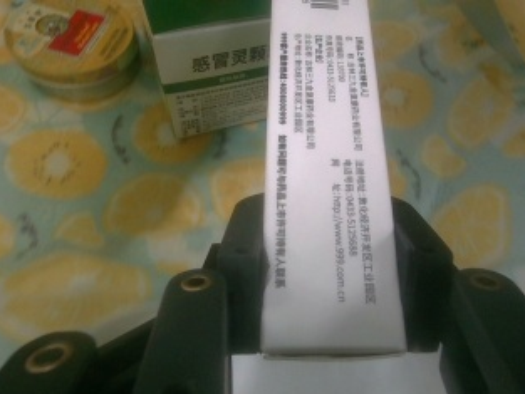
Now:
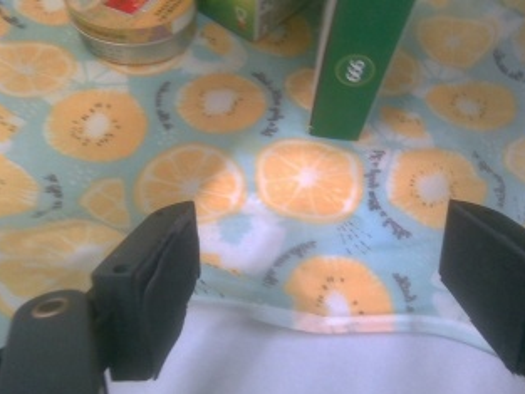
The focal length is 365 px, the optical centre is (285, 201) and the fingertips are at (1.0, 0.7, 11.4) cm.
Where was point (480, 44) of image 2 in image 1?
[405, 42]
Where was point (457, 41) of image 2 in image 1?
[384, 39]
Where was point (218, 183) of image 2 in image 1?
[179, 206]
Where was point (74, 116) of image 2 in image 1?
[34, 156]
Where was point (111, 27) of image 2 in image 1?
[59, 73]
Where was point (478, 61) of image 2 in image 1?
[405, 55]
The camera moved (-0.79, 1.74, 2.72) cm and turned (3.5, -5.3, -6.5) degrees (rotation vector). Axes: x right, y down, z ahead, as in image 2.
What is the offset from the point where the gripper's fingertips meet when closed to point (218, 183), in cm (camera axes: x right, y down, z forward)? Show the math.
Same point in image 1: (179, 206)
Lens distortion: small
With the camera's turn undone = (179, 206) rotated by (-3.5, 5.3, 6.5) degrees = (213, 218)
Parallax in y = 218 - 183 = 35 px
Pixels from centre = 218 - 201 = 17 px
Depth = (focal length * move down - pixels from centre * move ahead) / parallax = (365 * 1.74 - 17 * 2.72) / 35 = (635.1 - 46.24) / 35 = 588.86 / 35 = 16.8 cm
Right of the camera = (x - centre x) * depth / focal length = (218 - 285) * 16.8 / 365 = -3.1 cm
Down from the camera = (y - centre y) * depth / focal length = (183 - 201) * 16.8 / 365 = -0.8 cm
Offset = (right, down, depth) - fingertips = (-3.1, -0.8, 16.8) - (1.0, 0.7, 11.4) = (-4.1, -1.5, 5.4) cm
Between the fingers? no
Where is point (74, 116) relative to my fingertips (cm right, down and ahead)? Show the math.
Same point in image 1: (34, 156)
Lens distortion: small
With the camera's turn undone = (34, 156) rotated by (-3.5, 5.3, 6.5) degrees = (87, 156)
Parallax in y = 156 - 116 = 40 px
Pixels from centre = 156 - 201 = -45 px
Depth = (focal length * move down - pixels from centre * move ahead) / parallax = (365 * 1.74 - (-45) * 2.72) / 40 = (635.1 - (-122.4)) / 40 = 757.5 / 40 = 18.9 cm
Right of the camera = (x - centre x) * depth / focal length = (74 - 285) * 18.9 / 365 = -10.9 cm
Down from the camera = (y - centre y) * depth / focal length = (116 - 201) * 18.9 / 365 = -4.4 cm
Offset = (right, down, depth) - fingertips = (-10.9, -4.4, 18.9) - (1.0, 0.7, 11.4) = (-11.9, -5.1, 7.5) cm
Between the fingers? no
